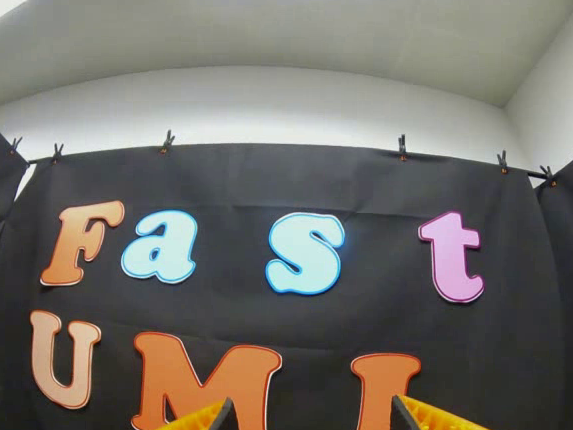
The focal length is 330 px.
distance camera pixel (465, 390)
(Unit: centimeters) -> 48.7 centimeters.
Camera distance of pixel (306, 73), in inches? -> 80.0 inches.
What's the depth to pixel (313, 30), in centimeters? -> 177.8 centimeters.
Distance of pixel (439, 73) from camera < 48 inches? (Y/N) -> N.
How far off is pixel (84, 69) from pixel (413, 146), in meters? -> 2.532 meters.
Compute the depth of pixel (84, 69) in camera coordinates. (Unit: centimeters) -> 195.3 centimeters.
